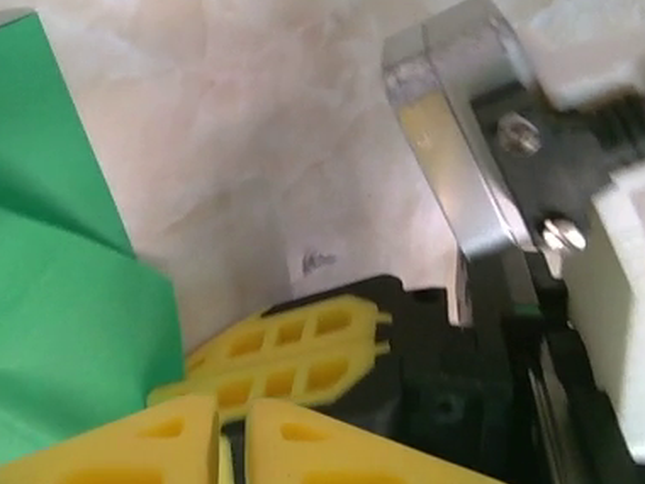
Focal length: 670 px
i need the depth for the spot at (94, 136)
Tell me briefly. The range from the camera to the spot at (94, 136) is 14.6 cm.
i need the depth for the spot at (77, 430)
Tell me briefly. The range from the camera to the spot at (77, 430) is 15.9 cm.
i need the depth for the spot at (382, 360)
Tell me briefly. The range from the camera to the spot at (382, 360) is 14.2 cm.
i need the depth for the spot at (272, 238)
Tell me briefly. The range from the camera to the spot at (272, 238) is 19.5 cm.
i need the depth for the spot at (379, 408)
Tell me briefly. The range from the camera to the spot at (379, 408) is 12.9 cm.
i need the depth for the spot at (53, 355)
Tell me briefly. The range from the camera to the spot at (53, 355) is 15.0 cm.
